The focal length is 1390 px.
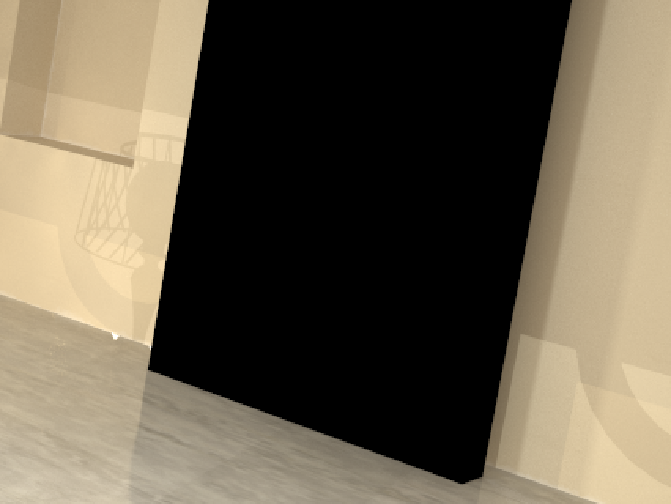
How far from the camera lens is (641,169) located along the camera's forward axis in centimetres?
402

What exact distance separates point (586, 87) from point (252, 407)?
1413mm

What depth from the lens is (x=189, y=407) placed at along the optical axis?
429cm

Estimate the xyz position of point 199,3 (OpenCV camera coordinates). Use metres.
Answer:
(-0.48, -0.87, 4.82)

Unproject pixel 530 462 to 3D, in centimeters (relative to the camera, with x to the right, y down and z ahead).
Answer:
(56, 61, 422)

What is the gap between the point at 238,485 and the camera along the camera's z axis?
3637 mm

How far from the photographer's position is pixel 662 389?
13.2 ft

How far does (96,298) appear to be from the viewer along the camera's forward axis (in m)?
5.10

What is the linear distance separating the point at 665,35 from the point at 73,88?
2.45 m

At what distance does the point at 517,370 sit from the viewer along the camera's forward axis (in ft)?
13.9

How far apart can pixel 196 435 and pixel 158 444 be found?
0.18 metres

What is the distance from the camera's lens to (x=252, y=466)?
3819mm

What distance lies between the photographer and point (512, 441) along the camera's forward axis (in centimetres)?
425

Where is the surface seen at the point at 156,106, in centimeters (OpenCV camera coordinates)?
(-64, -52, 493)

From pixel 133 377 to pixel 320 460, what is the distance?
2.67ft

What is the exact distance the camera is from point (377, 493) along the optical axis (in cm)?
380

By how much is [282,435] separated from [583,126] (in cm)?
126

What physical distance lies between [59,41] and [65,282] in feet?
3.31
